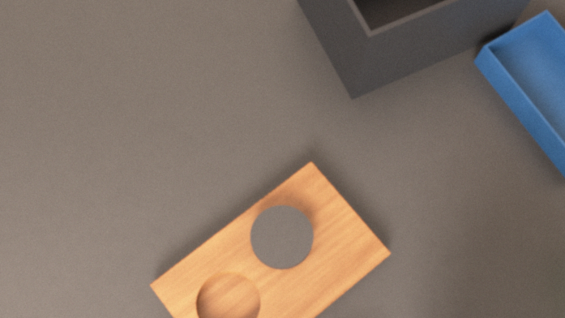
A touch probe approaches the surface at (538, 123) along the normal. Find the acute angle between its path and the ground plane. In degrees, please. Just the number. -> 0
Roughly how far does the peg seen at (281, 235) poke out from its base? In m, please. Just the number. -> 0.006
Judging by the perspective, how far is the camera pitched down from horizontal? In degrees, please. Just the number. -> 70
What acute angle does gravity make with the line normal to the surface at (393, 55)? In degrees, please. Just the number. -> 90
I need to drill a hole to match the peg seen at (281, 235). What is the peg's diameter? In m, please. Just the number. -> 0.032
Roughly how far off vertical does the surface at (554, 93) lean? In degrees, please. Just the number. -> 90
